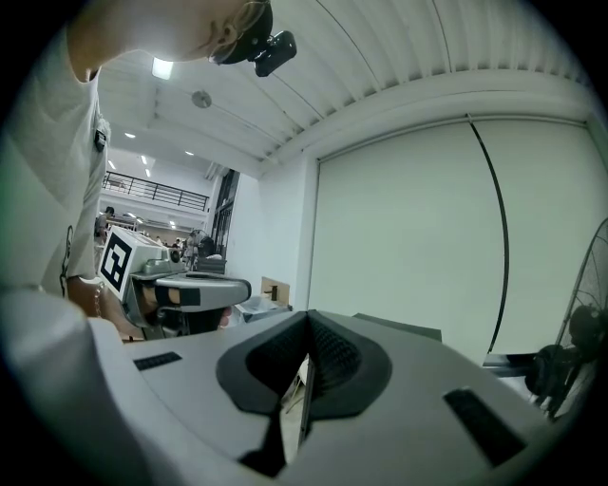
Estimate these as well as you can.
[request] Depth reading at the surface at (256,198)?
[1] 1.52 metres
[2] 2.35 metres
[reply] 2
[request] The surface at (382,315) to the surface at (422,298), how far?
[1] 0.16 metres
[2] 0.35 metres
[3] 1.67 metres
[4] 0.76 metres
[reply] 2
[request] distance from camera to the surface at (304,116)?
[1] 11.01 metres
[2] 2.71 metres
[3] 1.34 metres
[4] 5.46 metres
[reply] 3
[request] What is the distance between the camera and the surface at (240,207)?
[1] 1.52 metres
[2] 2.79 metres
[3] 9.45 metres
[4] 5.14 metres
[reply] 2
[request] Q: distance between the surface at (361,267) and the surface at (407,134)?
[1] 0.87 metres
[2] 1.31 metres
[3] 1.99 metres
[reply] 2
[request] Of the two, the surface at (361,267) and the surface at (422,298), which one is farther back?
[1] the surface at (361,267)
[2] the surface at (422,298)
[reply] 1
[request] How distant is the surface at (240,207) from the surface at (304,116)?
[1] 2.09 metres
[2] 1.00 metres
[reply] 1
